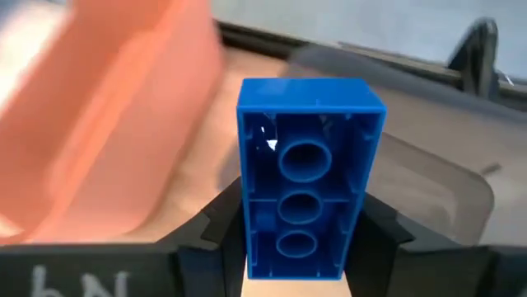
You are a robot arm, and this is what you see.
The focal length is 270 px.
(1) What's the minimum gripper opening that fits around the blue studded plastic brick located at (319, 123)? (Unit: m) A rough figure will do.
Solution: 0.03 m
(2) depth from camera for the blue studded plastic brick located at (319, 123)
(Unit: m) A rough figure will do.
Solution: 0.07 m
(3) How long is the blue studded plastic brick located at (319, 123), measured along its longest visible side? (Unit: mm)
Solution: 68 mm
